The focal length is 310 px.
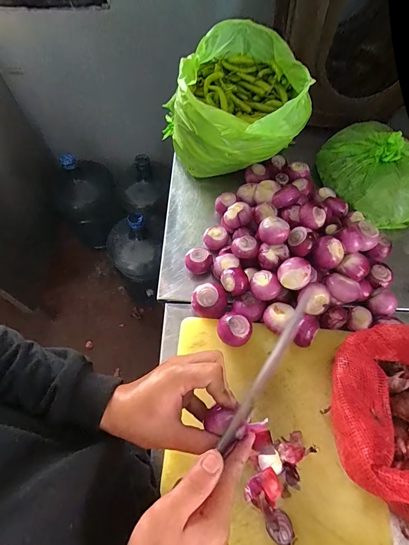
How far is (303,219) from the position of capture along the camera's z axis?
1.750 feet

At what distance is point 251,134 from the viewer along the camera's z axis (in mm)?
521

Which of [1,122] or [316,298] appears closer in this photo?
[316,298]

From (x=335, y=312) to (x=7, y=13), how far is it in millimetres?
1138

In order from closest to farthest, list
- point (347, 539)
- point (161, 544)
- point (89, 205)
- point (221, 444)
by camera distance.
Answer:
1. point (161, 544)
2. point (221, 444)
3. point (347, 539)
4. point (89, 205)

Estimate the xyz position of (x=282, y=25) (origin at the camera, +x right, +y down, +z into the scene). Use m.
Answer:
(0.167, -0.531, 0.666)

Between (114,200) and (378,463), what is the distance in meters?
1.164

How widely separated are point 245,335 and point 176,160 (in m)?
0.431

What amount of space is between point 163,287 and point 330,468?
0.376 m

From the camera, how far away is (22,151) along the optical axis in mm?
1044

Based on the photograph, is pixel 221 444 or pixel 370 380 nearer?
pixel 221 444

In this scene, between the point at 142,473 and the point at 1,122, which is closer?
the point at 142,473

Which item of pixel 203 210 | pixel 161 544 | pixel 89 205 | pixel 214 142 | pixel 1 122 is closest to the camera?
pixel 161 544

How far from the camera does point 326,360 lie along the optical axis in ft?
1.648

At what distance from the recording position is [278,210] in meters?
0.579

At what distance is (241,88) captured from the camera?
622 mm

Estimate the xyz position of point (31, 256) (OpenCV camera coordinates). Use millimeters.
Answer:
(-690, -64, 1243)

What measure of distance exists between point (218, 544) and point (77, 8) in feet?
3.957

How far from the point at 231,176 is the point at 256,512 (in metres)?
0.587

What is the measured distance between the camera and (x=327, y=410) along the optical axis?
459 mm

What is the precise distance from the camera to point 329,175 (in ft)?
2.098

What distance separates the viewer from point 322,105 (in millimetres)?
713

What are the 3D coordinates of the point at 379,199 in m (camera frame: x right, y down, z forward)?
(0.330, -0.137, 0.589)
